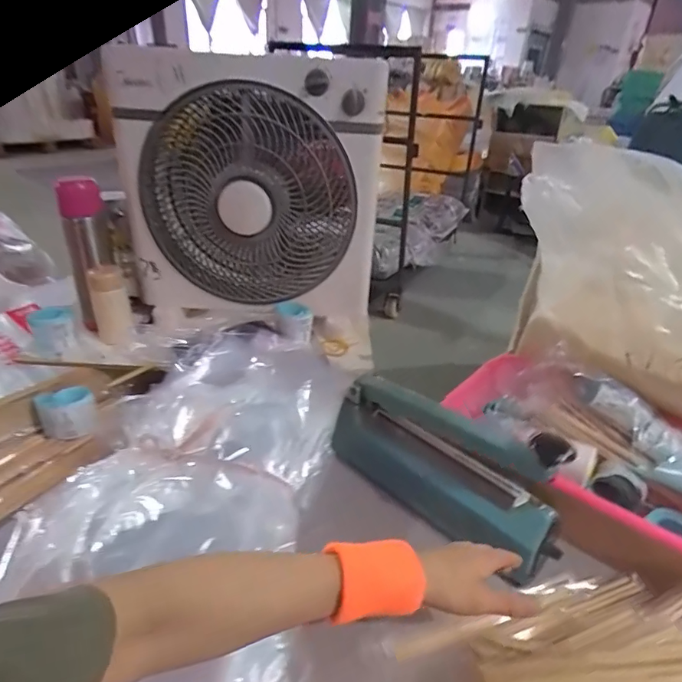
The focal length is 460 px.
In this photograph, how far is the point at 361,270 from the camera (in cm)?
79.0

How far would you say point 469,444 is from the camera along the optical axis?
55.2cm

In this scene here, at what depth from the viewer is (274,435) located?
557 millimetres

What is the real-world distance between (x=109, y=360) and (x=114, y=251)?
8.00 inches

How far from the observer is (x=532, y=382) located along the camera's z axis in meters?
0.761

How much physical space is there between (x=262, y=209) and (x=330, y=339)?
23.8 centimetres

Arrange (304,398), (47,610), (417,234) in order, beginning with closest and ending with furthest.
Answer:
1. (47,610)
2. (304,398)
3. (417,234)

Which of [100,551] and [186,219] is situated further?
[186,219]

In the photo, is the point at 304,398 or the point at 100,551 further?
the point at 304,398

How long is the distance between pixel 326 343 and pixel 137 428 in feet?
1.128

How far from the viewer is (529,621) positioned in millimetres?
473

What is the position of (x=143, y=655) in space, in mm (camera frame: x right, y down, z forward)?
(-128, 205, 302)

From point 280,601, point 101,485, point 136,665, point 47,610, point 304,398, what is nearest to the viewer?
point 47,610

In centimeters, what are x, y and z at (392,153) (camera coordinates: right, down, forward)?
(24.7, -89.5, 221.7)

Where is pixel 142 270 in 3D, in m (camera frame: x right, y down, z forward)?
(-0.328, -0.117, 0.765)

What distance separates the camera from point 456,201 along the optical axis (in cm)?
272.2

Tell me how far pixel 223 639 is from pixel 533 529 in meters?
0.330

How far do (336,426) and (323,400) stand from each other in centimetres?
3.9

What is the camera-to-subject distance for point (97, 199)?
2.441 ft

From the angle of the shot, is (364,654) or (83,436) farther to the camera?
(83,436)

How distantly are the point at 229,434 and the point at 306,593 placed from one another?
24.6cm

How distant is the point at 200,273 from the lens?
0.776 metres

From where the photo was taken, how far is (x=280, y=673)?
409mm
